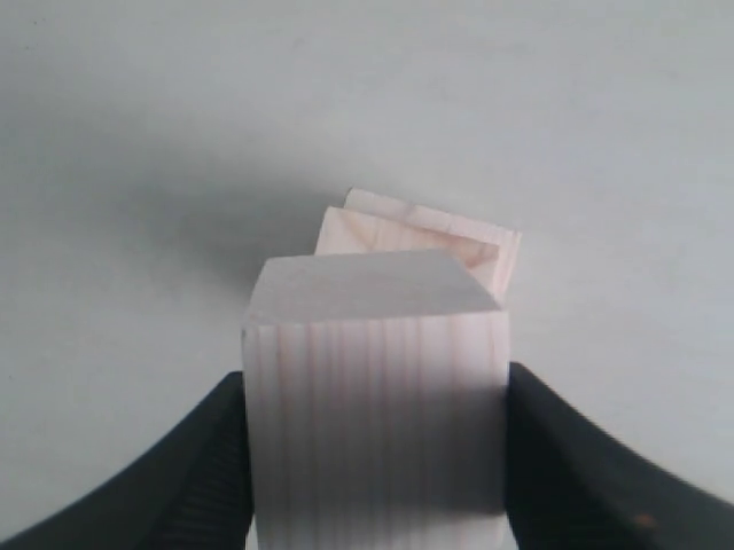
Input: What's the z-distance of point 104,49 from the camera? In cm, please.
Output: 35.7 centimetres
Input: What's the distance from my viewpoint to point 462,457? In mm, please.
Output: 92 millimetres
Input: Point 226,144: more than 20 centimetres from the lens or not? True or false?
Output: True
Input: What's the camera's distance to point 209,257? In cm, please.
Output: 34.7 centimetres
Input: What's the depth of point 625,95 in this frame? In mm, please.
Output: 313 millimetres
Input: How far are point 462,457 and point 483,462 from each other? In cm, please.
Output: 1.3 centimetres
